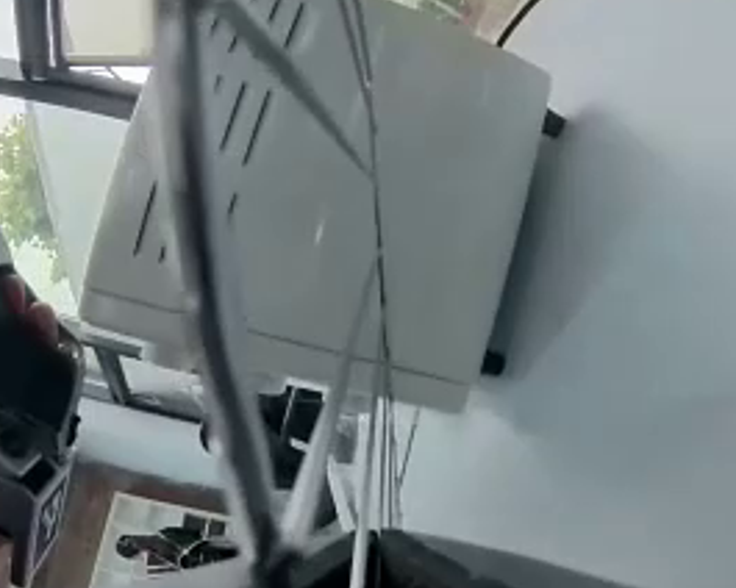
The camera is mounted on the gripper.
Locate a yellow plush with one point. not in frame
Point to an oven, then give the depth in cm. x=323, y=195, 24 cm
